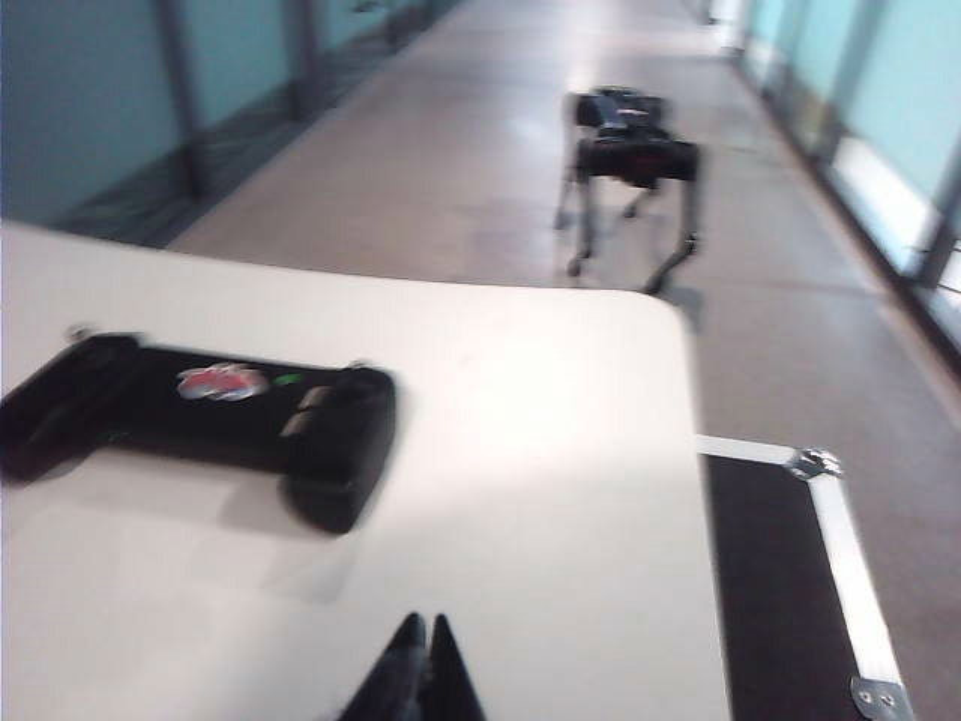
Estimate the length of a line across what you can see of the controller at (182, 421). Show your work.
Physical size ~ 21.8 cm
Edges: (11, 393), (386, 455)
Apparent size = sqrt((386 - 11)**2 + (455 - 393)**2) = 380 px
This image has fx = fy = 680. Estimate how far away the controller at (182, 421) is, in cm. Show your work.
Depth = focal length * physical size / apparent size = 680 * 21.8 / 380 = 39.0 cm
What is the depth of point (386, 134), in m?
3.118
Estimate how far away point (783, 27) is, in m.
3.488
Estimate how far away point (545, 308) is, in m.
0.554
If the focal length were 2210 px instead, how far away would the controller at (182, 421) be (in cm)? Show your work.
Depth = focal length * physical size / apparent size = 2210 * 21.8 / 380 = 126.8 cm
